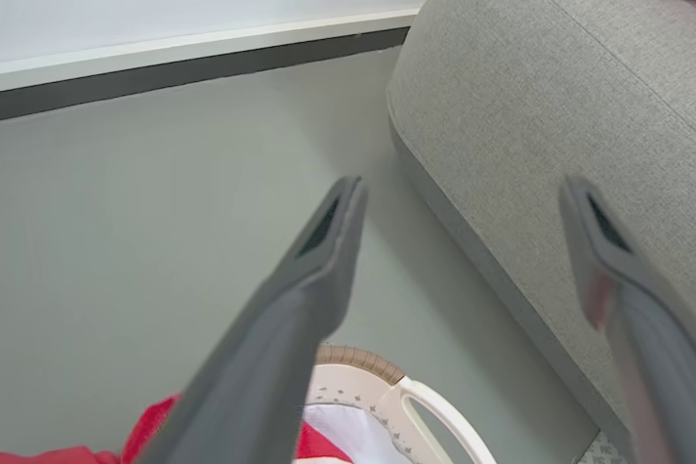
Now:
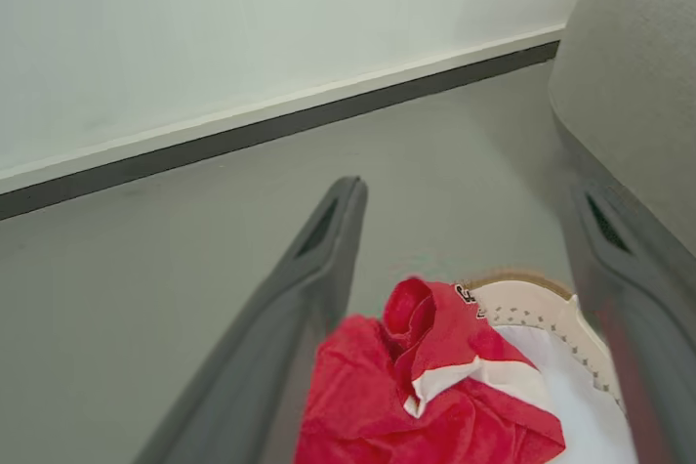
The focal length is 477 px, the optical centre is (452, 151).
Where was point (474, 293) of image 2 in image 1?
hidden
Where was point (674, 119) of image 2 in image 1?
[525, 160]
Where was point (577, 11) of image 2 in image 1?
[428, 12]
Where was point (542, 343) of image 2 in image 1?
[358, 425]
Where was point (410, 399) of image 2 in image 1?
out of view
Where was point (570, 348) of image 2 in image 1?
[391, 434]
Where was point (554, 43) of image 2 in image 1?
[397, 32]
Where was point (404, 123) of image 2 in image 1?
[203, 113]
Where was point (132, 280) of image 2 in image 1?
out of view
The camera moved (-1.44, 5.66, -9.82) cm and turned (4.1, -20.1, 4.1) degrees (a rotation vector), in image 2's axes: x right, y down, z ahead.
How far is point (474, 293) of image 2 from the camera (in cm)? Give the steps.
In image 1: hidden, so can't triangulate
Depth ~ 41.1 cm
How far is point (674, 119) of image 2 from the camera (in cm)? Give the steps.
In image 1: (525, 160)
Lens distortion: small
Without the rotation = (525, 160) rotated by (-4.1, 20.1, -4.1) degrees = (717, 185)
Shift in y = 185 - 119 = 66 px
Pixels from centre = 185 - 151 = 34 px
Depth = (focal length * move down - pixels from centre * move ahead) / shift = (477 * 5.66 - 34 * (-9.82)) / 66 = (2699.82 - (-333.88)) / 66 = 3033.7 / 66 = 46.0 cm
